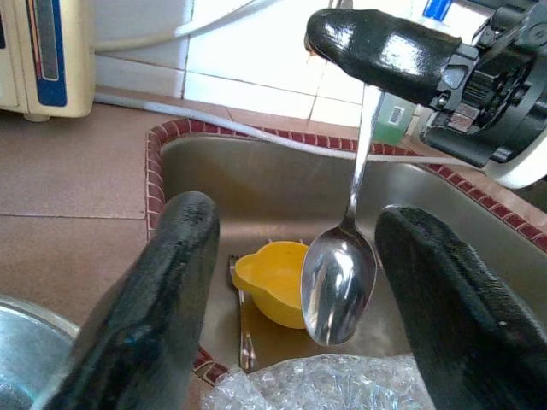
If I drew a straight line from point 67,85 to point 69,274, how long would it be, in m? 0.16 m
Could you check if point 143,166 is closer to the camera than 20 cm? Nope
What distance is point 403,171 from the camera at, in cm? 51 cm
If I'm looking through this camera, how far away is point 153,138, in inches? 13 in
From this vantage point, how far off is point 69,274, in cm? 18 cm
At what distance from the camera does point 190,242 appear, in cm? 8 cm
